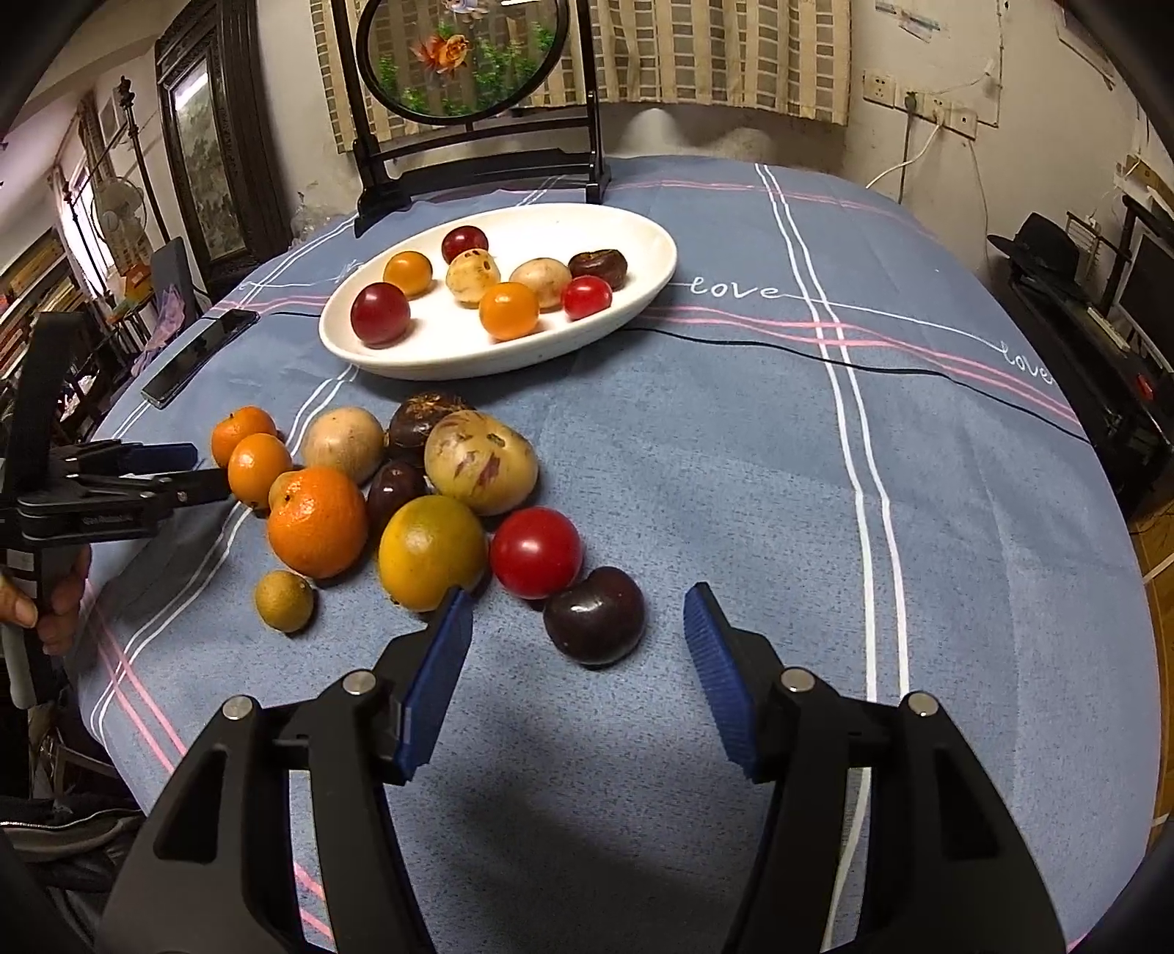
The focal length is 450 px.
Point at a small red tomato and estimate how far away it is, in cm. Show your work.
Position in the image: (536, 551)
Opposite edges: (494, 573), (577, 531)
Span in pixels = sqrt((577 - 494)^2 + (573 - 531)^2) = 93 px
True span ≈ 3.1 cm
Depth = focal length * true span / span in pixels = 450 * 3.1 / 93 = 15.0 cm
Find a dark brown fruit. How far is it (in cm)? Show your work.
Position in the image: (593, 621)
Opposite edges: (556, 646), (641, 593)
Span in pixels = sqrt((641 - 556)^2 + (646 - 593)^2) = 100 px
True span ≈ 3.1 cm
Depth = focal length * true span / span in pixels = 450 * 3.1 / 100 = 13.9 cm
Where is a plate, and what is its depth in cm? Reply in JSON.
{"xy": [572, 230], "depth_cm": 35.3}
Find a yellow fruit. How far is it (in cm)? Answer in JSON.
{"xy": [434, 548], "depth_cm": 14.1}
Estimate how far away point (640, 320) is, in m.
0.267
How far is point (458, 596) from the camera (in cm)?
10.8
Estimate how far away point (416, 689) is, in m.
0.074
